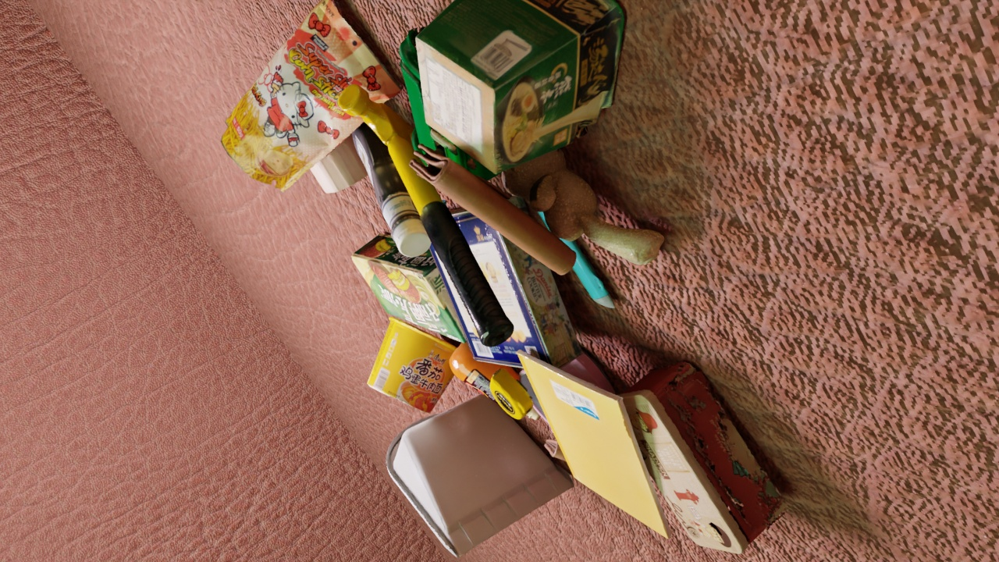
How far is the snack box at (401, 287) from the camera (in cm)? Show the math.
Edge pixels: (384, 234), (454, 340)
Actual size ≈ 17.6 cm
Size in pixels = √((454 - 384)² + (340 - 234)²) = 127 px
Focal length ≈ 720 px
Distance = focal length × actual size / size in pixels = 720 × 17.6 / 127 = 99.8 cm
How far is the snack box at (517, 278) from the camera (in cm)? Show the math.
Edge pixels: (463, 210), (519, 367)
Actual size ≈ 18.4 cm
Size in pixels = √((519 - 463)² + (367 - 210)²) = 167 px
Distance = focal length × actual size / size in pixels = 720 × 18.4 / 167 = 79.3 cm
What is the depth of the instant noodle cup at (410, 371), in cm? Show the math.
Edge pixels: (380, 346), (453, 377)
Actual size ≈ 12.1 cm
Size in pixels = √((453 - 380)² + (377 - 346)²) = 79 px
Distance = focal length × actual size / size in pixels = 720 × 12.1 / 79 = 110.3 cm
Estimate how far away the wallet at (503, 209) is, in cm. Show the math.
Edge pixels: (414, 153), (573, 264)
Actual size ≈ 15.7 cm
Size in pixels = √((573 - 414)² + (264 - 153)²) = 194 px
Distance = focal length × actual size / size in pixels = 720 × 15.7 / 194 = 58.3 cm
